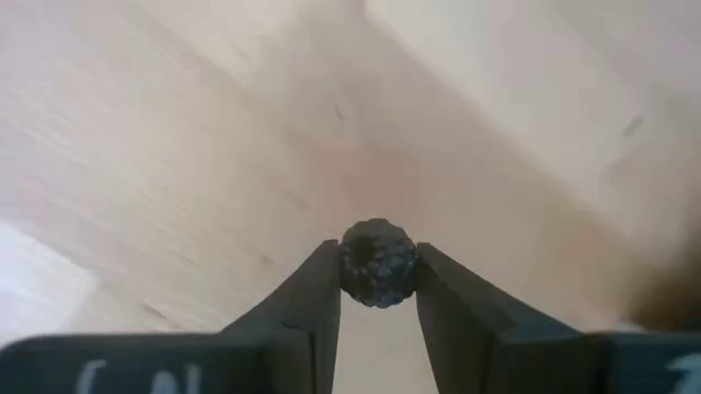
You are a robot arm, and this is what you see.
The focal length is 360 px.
How far is the dark bumpy berry at [377, 263] to point [650, 166], in cm?
11.5
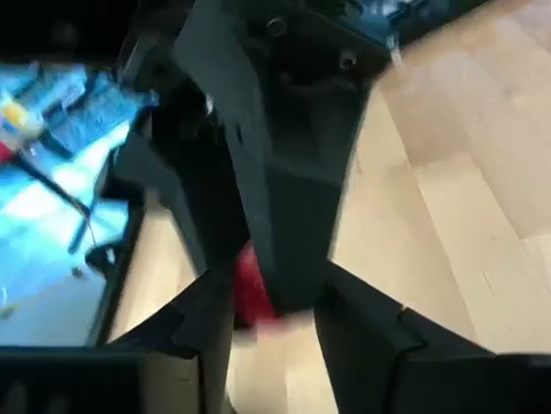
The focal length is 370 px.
How far is point [29, 162] to the berry at [253, 298], in cm?
287.6
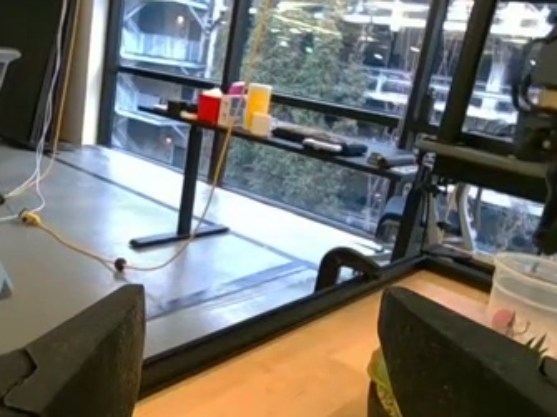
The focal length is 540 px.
How far is point [118, 178] to the tub at [541, 298], in cm?
368.3
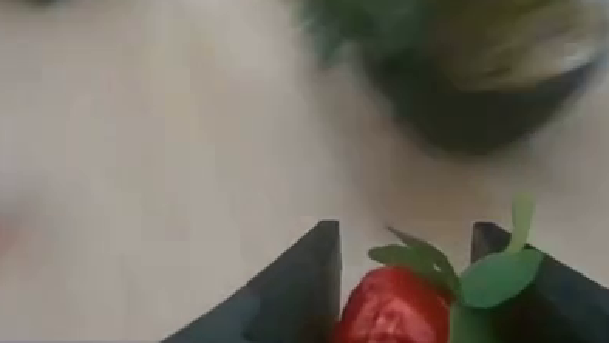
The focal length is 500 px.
How far is the plant at [478, 10] to point [320, 125], in cm?
9.6
